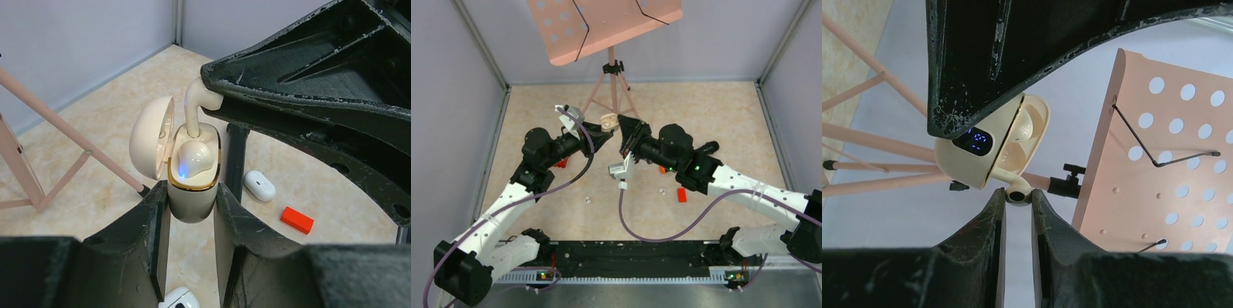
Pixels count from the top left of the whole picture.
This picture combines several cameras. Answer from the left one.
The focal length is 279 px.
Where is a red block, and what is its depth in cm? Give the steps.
Pixel: (297, 219)
Edge pixels: (282, 213), (311, 227)
Size in pixels = √((311 − 282)² + (227 − 213)²) = 32 px
True size ≈ 5.2 cm
Distance = focal length × true size ÷ size in pixels = 279 × 5.2 ÷ 32 = 45.3 cm
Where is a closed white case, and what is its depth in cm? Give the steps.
Pixel: (260, 185)
Edge pixels: (246, 173), (272, 198)
Size in pixels = √((272 − 246)² + (198 − 173)²) = 36 px
True size ≈ 6.5 cm
Distance = focal length × true size ÷ size in pixels = 279 × 6.5 ÷ 36 = 50.4 cm
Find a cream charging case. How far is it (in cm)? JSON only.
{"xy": [192, 192], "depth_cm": 11.0}
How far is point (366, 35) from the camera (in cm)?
11.9
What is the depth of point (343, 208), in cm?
50.4
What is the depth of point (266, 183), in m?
0.502
